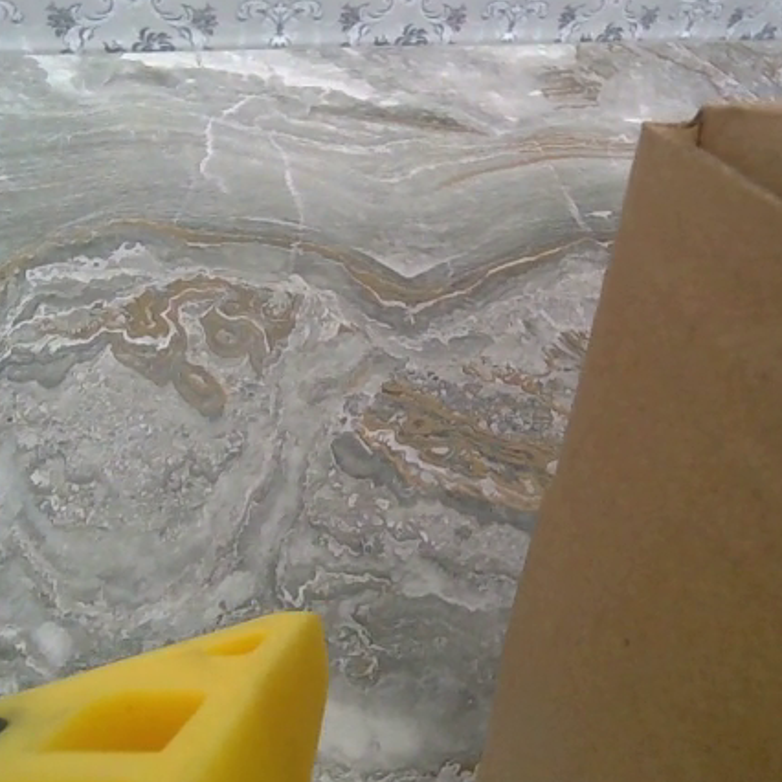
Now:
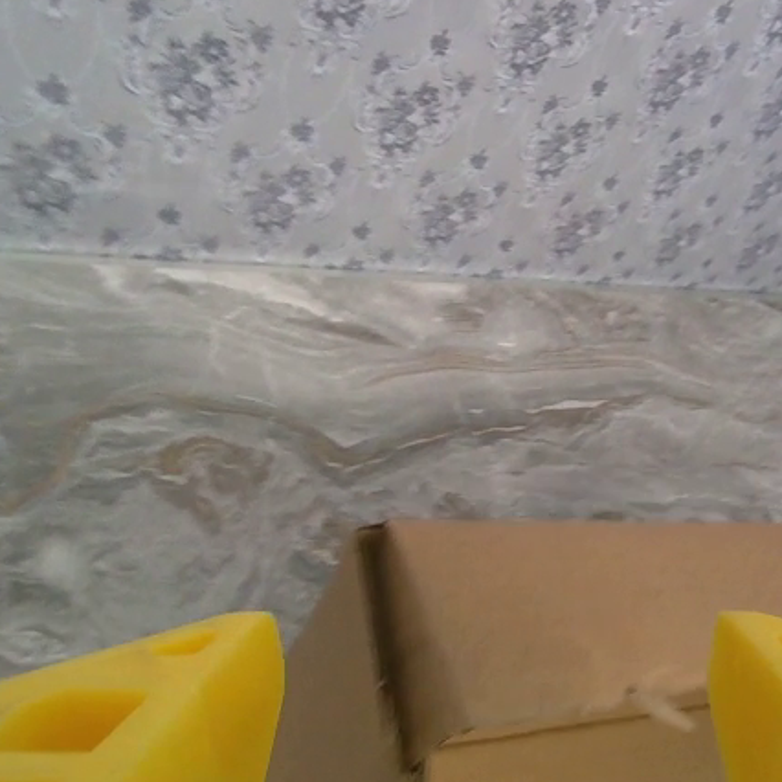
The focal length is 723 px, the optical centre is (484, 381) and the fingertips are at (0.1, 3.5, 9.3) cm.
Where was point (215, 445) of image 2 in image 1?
[213, 288]
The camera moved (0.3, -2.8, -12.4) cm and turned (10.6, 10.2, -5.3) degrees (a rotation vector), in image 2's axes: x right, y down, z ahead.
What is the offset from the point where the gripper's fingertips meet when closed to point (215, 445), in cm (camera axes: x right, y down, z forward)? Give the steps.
In image 1: (213, 288)
Lens distortion: small
With the camera's turn undone = (213, 288) rotated by (-10.6, -10.2, 5.3) degrees = (62, 387)
Shift in x = 62 - 215 = -153 px
Pixels from centre = 62 - 484 = -422 px
Depth = (focal length * move right - pixels from centre * move ahead) / shift = (723 * 0.3 - (-422) * (-12.4)) / (-153) = (216.9 - 5232.8) / (-153) = -5015.9 / (-153) = 32.8 cm
Right of the camera = (x - centre x) * depth / focal length = (215 - 484) * 32.8 / 723 = -12.2 cm
Down from the camera = (y - centre y) * depth / focal length = (445 - 381) * 32.8 / 723 = 2.9 cm
Offset = (right, down, depth) - fingertips = (-12.2, 2.9, 32.8) - (0.1, 3.5, 9.3) = (-12.3, -0.6, 23.5) cm
Between the fingers? no
